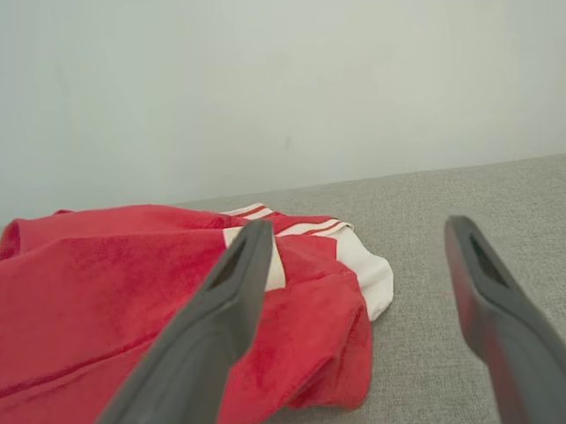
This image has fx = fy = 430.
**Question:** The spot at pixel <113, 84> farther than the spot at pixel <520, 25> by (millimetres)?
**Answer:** 146

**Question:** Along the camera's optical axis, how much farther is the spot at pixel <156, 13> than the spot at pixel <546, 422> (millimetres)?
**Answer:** 501

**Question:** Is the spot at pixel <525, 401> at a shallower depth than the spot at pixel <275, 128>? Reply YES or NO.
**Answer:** YES

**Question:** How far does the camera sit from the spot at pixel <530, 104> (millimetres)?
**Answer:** 498

